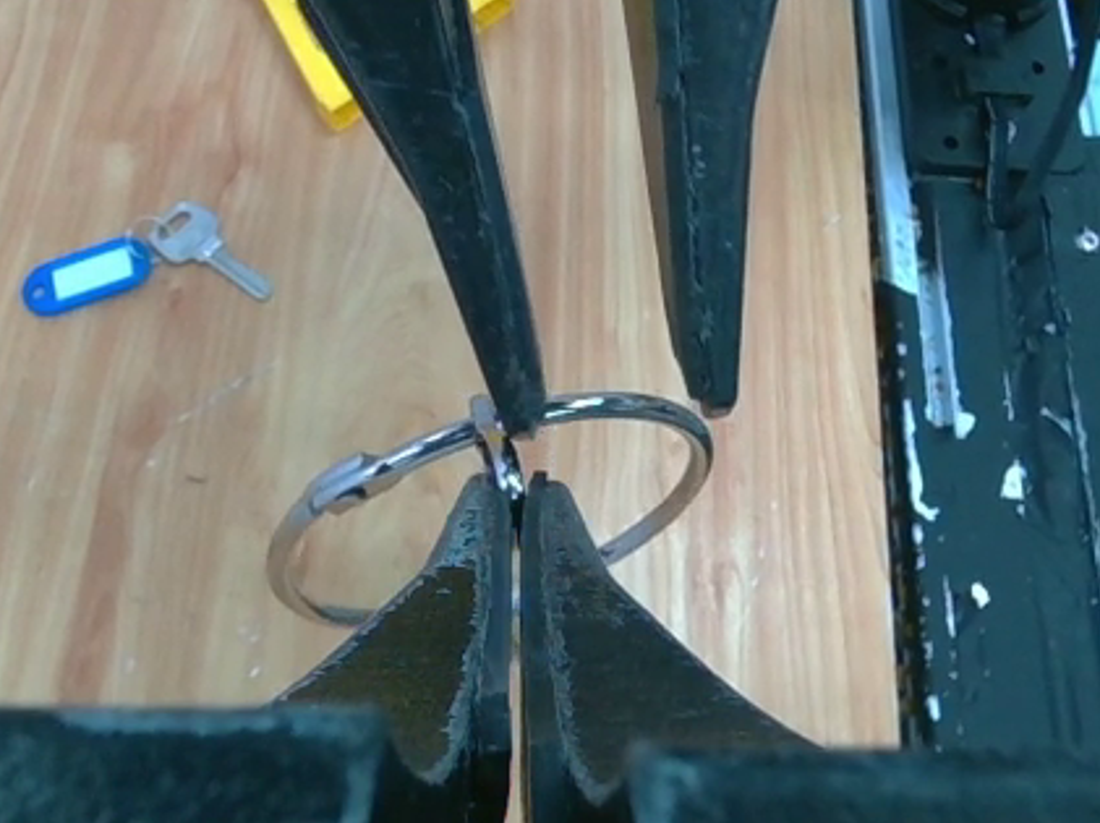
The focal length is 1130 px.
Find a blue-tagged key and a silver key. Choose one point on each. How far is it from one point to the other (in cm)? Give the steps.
Blue-tagged key: at (97, 273), depth ~ 41.5 cm
Silver key: at (181, 233), depth ~ 42.6 cm
Offset in the image plane ~ 3.2 cm
Depth offset = 42.6 - 41.5 = 1.1 cm
Straight-line distance = sqrt(offset in the image plane**2 + depth offset**2) = sqrt(3.2**2 + 1.1**2) = 3.4 cm
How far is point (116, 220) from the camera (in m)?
0.431
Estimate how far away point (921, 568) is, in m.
0.387
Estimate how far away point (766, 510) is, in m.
0.394
